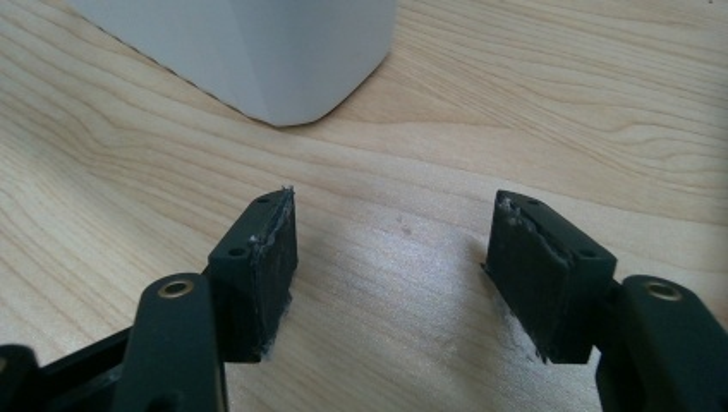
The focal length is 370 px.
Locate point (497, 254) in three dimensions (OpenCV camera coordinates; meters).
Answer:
(0.034, 0.013, 0.095)

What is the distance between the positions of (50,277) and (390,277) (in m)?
0.10

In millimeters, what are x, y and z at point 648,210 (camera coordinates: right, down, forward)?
(89, 1, 116)

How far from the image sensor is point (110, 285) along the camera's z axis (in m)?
0.10

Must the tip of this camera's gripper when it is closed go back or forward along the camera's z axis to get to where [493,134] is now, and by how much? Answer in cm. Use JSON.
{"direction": "forward", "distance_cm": 1.8}

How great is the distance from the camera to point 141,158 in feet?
0.41

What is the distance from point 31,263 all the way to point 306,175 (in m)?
0.08

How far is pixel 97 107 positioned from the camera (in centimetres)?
13.6

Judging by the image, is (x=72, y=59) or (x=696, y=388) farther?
(x=72, y=59)

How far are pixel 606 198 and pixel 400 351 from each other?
0.08 m

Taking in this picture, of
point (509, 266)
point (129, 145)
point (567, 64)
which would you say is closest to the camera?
point (509, 266)

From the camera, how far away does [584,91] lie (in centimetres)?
14.0

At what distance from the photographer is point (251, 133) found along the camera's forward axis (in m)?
0.13

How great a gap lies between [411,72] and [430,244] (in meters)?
0.07

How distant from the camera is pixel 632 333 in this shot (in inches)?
2.29

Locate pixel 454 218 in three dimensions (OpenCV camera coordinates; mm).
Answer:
(28, 4, 114)

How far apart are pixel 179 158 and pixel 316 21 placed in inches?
2.56

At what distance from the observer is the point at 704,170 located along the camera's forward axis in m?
0.12

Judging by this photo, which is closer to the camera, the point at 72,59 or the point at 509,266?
the point at 509,266

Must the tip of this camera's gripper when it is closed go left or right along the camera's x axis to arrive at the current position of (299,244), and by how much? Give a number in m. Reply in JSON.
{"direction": "left", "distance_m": 0.028}

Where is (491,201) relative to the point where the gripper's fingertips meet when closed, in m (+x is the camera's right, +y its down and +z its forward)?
(0.032, -0.008, 0.005)

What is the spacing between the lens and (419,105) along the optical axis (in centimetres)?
13.7

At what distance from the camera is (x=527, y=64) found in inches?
5.81

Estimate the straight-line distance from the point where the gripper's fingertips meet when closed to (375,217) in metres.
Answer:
0.006

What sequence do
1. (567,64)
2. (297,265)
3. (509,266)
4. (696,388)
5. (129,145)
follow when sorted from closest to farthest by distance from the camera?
(696,388)
(509,266)
(297,265)
(129,145)
(567,64)

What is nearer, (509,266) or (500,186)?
(509,266)

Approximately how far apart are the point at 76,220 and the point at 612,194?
0.550ft
